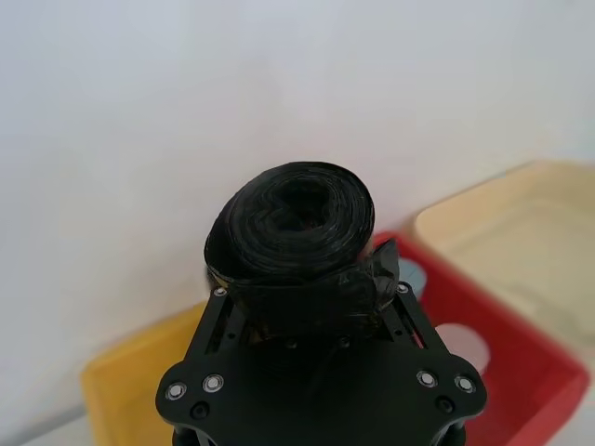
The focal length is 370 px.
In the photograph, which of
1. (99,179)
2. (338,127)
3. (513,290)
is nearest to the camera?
(99,179)

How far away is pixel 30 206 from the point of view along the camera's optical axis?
10.10 inches

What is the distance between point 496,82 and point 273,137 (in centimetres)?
32.7

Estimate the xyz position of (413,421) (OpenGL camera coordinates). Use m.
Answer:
(0.030, -0.050, -0.092)

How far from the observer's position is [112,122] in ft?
0.827

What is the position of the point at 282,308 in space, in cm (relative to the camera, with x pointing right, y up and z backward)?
(-0.4, -2.5, -10.9)

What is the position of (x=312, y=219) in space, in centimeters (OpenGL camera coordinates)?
(0.5, 0.1, -11.9)

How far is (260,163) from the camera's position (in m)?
0.332

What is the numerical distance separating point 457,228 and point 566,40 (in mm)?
290

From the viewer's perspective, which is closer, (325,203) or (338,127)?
(325,203)

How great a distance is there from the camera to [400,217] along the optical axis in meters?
0.498

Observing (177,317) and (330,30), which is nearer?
(330,30)

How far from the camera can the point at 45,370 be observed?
1.094 feet

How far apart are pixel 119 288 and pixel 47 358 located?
0.091 meters

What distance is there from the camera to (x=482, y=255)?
565mm

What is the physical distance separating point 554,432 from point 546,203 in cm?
52.3

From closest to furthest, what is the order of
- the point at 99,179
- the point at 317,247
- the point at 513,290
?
the point at 317,247 → the point at 99,179 → the point at 513,290

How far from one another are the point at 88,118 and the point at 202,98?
79 mm

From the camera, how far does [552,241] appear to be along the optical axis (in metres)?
0.609

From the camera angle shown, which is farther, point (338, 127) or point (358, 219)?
point (338, 127)

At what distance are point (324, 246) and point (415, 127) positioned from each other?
36.2 centimetres

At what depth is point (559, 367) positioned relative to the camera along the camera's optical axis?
0.323 meters

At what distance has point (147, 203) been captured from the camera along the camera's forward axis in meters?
0.300
